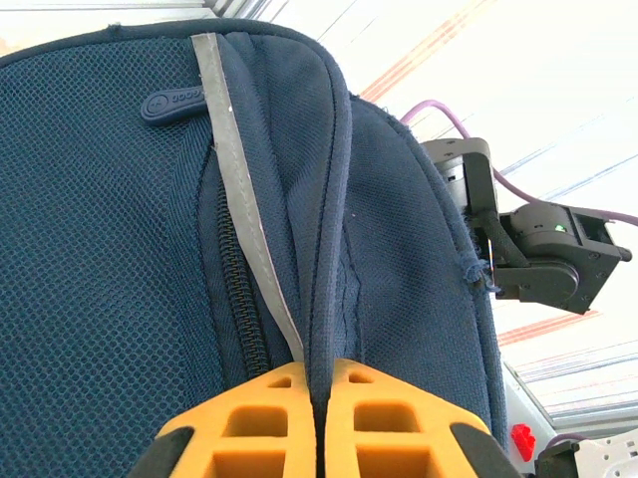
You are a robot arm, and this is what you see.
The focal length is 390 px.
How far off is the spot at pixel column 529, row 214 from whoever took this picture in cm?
About 31cm
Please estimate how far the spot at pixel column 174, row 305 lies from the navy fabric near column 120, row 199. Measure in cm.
About 4cm
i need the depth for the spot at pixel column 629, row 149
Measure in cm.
About 53cm
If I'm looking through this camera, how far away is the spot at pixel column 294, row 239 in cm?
About 10cm
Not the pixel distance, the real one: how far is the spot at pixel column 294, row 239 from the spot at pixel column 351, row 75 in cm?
About 58cm
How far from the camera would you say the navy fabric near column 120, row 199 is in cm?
About 13cm
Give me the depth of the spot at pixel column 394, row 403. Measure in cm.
About 7cm
